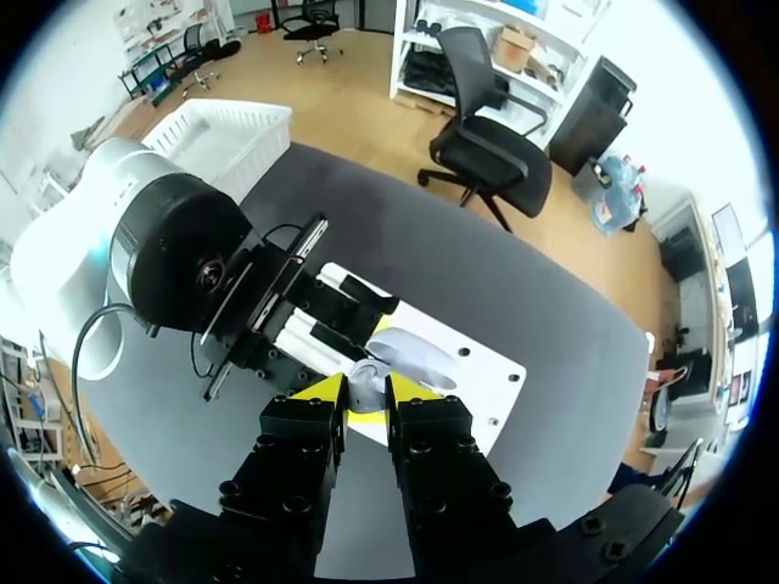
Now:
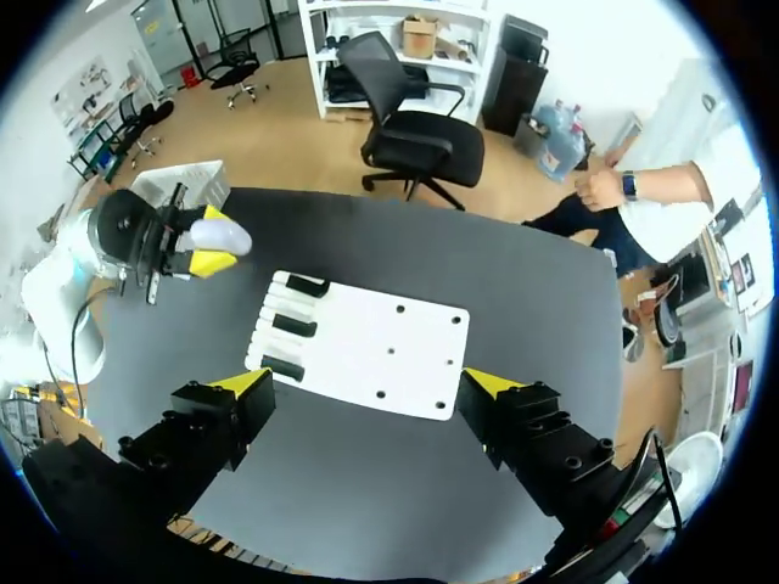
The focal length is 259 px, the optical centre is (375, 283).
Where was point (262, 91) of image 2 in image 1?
[334, 55]
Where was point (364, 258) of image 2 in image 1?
[437, 279]
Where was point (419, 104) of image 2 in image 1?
[494, 113]
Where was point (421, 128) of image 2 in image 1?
[499, 141]
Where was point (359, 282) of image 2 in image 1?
[421, 304]
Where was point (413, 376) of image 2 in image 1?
hidden
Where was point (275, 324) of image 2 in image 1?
[314, 331]
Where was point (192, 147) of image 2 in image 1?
[250, 91]
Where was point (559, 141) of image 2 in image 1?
[617, 196]
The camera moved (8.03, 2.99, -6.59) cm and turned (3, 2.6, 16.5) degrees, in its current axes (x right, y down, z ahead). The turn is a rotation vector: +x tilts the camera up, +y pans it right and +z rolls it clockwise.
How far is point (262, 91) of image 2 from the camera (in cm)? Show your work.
In image 1: (334, 55)
Lens distortion: too large to triangulate
Depth by eye ≈ 202.3 cm
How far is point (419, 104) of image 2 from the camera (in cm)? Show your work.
In image 1: (494, 113)
Lens distortion: too large to triangulate
Depth by eye ≈ 154.3 cm
